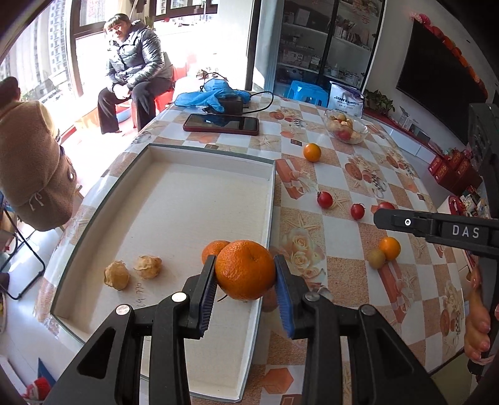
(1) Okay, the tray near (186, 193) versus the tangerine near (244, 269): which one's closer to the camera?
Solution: The tangerine.
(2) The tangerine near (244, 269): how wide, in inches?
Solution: 1.3 in.
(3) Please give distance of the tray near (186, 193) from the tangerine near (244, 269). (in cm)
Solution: 18.8 cm.
